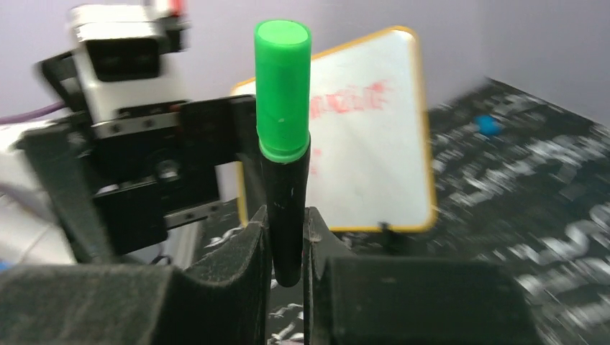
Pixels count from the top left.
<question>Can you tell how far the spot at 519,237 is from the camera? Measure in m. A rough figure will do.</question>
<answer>Roughly 0.39 meters.</answer>
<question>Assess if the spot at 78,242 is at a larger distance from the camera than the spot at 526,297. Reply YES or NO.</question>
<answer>NO.</answer>
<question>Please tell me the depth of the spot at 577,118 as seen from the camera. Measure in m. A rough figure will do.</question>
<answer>Roughly 0.50 meters.</answer>
